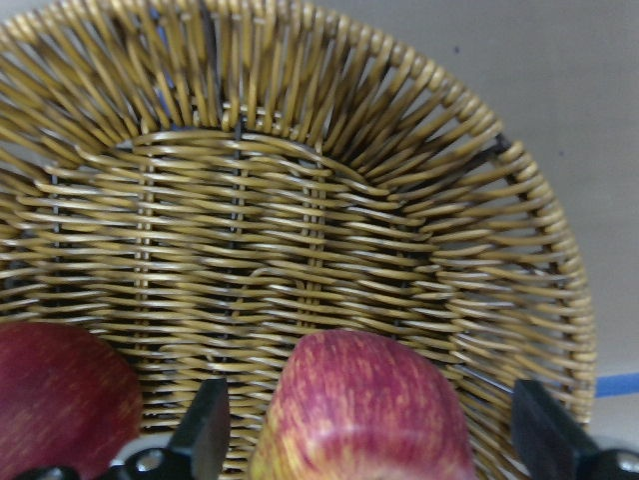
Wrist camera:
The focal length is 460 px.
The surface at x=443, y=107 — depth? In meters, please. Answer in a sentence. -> The distance from the camera to the surface at x=443, y=107 is 0.140 m.
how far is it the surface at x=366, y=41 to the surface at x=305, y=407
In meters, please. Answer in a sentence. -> In the real scene, the surface at x=366, y=41 and the surface at x=305, y=407 are separated by 0.105 m, point to point.
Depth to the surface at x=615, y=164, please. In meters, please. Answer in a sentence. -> By my estimate, the surface at x=615, y=164 is 0.176 m from the camera.
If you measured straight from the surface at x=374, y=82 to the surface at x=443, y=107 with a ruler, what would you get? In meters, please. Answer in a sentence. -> The surface at x=374, y=82 and the surface at x=443, y=107 sit about 0.022 m from each other.
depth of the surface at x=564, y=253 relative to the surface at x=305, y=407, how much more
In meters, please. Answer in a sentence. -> Subtracting the depth of the surface at x=305, y=407 from that of the surface at x=564, y=253 gives 0.020 m.
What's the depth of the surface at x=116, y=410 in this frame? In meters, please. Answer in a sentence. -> From the viewpoint of this photo, the surface at x=116, y=410 is 0.141 m away.
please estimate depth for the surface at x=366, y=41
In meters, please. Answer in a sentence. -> The surface at x=366, y=41 appears at a camera distance of 0.132 m.
